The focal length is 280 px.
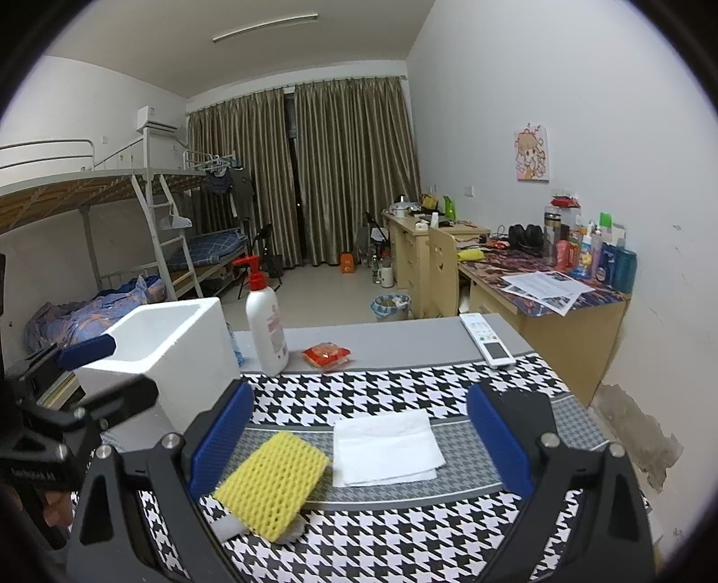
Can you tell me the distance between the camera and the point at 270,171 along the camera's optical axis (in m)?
3.360

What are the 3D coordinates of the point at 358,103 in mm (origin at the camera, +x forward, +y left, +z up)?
(3018, 20, 2762)

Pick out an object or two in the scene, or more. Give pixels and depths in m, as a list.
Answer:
- yellow sponge (274, 485): 0.201 m
- houndstooth tablecloth (404, 386): 0.395 m

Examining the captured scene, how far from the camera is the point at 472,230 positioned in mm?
1747

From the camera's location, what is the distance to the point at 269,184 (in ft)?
11.261

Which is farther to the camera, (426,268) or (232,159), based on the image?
(232,159)

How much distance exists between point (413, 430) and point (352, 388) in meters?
0.128

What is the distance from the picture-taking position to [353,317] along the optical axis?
2.315m

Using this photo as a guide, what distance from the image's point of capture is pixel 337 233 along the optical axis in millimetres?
3733

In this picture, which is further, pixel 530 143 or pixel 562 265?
pixel 530 143

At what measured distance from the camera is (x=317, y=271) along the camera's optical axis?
364.4 cm

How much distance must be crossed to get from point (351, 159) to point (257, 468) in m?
3.786

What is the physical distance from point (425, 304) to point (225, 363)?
1.692 m

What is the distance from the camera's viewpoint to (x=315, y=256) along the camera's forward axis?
384.1 centimetres

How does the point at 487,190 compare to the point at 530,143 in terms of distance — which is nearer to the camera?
the point at 530,143

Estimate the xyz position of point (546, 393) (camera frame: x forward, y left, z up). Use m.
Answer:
(0.316, -0.269, -0.127)

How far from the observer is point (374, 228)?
10.353 feet

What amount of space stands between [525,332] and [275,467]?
632 mm
